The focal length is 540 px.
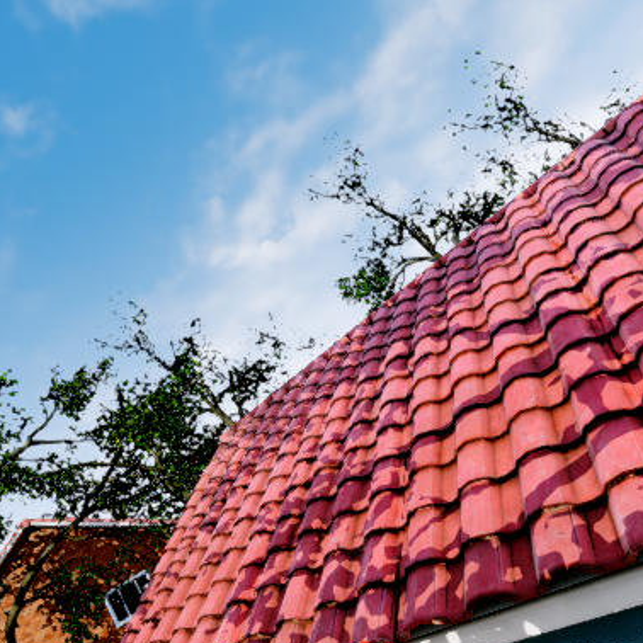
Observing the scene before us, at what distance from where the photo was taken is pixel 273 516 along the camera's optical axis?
21.5 ft

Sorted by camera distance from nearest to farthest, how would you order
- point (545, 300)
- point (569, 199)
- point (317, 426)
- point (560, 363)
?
point (560, 363) < point (545, 300) < point (569, 199) < point (317, 426)

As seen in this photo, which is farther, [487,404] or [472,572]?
[487,404]

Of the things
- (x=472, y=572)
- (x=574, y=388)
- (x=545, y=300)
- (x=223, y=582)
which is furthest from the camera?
(x=223, y=582)

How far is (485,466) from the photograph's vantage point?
435 centimetres

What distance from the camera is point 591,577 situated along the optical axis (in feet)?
10.4

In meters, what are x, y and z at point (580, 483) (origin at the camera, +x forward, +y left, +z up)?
(3.68, -1.63, -1.07)

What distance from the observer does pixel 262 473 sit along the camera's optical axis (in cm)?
781

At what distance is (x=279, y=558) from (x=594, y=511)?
10.7 feet

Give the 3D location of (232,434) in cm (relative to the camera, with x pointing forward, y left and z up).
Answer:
(1113, 191, -243)

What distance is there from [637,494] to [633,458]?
0.27 meters

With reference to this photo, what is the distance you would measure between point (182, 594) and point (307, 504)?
242cm

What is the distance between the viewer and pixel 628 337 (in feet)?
14.4

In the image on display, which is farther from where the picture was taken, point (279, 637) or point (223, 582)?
point (223, 582)

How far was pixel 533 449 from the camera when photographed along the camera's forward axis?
161 inches

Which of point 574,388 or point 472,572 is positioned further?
point 574,388

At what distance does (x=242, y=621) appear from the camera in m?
5.26

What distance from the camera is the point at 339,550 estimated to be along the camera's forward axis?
489cm

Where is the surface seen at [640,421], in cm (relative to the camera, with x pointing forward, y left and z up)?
(376, -199, -67)

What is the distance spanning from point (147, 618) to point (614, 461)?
6250mm

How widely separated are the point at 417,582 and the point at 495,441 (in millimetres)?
1381

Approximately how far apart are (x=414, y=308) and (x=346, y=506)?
3.88 metres

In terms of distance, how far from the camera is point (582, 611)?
10.5 ft
